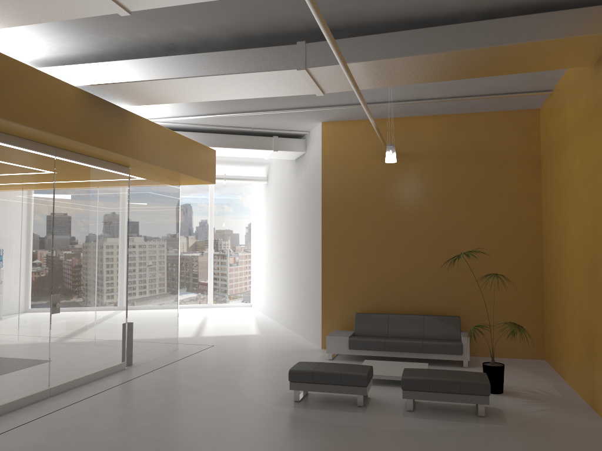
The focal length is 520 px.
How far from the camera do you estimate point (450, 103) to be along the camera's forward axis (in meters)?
9.13

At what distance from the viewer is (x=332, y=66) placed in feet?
19.5

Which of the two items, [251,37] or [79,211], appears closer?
[251,37]

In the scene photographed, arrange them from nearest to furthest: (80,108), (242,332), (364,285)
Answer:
(80,108), (364,285), (242,332)

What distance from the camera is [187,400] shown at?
666 cm

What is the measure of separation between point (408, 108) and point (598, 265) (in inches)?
178

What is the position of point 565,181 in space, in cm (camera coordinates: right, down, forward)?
(385, -65, 759)

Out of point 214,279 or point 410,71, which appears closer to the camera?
point 410,71

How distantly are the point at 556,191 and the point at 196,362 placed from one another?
21.4 ft

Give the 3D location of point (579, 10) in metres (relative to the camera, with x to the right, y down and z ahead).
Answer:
(2.83, -2.18, 5.28)

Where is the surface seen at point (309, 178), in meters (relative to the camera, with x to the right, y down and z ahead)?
(0.18, -1.01, 11.24)

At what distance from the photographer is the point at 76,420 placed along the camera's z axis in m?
5.84

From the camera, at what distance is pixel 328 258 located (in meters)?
10.3

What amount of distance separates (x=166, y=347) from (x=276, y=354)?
2.05 metres

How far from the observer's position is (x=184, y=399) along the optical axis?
6.69m

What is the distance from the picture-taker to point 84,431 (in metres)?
5.48

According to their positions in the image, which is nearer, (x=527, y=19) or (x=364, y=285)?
(x=527, y=19)

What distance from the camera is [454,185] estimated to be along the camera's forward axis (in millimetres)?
9730

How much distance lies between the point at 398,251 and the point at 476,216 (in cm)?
156

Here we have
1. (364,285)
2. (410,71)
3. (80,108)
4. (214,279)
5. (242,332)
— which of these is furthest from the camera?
(214,279)

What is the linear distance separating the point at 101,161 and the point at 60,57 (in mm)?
1578

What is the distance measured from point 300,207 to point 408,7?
673 cm

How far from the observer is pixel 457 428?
5600mm
